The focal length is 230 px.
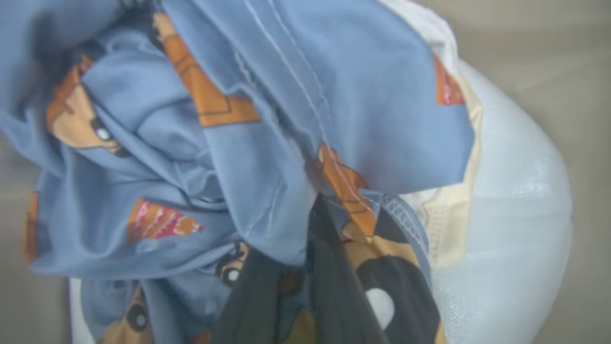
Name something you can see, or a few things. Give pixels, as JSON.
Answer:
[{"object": "clothes", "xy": [248, 157]}]

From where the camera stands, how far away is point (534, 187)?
18.0 centimetres

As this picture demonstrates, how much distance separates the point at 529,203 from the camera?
18.0 cm
